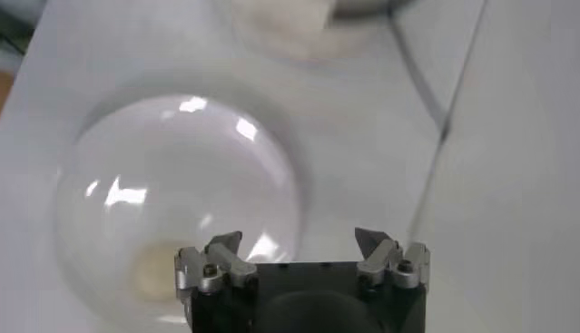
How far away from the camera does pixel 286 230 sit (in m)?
0.43

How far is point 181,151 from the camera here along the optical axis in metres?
0.41

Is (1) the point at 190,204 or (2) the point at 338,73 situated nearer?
(1) the point at 190,204

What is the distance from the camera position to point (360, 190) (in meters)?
0.47

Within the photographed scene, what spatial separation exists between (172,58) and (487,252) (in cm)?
47.6

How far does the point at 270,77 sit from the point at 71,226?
1.076 ft

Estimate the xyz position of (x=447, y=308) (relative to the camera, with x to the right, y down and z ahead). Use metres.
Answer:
(0.203, 0.182, 0.376)

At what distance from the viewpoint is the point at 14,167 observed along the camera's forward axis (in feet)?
1.22

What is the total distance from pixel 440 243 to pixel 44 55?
1.926 feet

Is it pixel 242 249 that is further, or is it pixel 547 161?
pixel 242 249

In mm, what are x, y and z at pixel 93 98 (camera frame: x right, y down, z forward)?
(-258, -89, 391)

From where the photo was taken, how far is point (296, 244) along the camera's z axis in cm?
42.6

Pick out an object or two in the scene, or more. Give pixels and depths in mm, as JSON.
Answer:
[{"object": "white plate", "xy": [176, 209], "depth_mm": 409}]

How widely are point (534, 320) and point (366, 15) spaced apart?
33.4cm

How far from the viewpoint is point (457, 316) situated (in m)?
0.36

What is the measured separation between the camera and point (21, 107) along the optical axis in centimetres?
37.4

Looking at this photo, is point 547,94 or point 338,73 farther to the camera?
point 338,73

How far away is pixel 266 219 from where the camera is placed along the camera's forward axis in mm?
428
